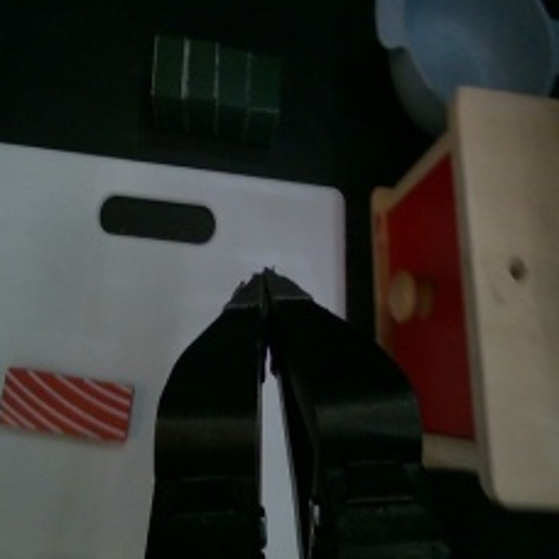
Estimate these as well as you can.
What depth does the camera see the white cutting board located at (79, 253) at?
24.8 centimetres

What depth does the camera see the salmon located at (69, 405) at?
21.8 centimetres

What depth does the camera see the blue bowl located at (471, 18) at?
28.5 centimetres

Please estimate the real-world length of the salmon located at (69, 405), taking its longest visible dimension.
7.2 centimetres

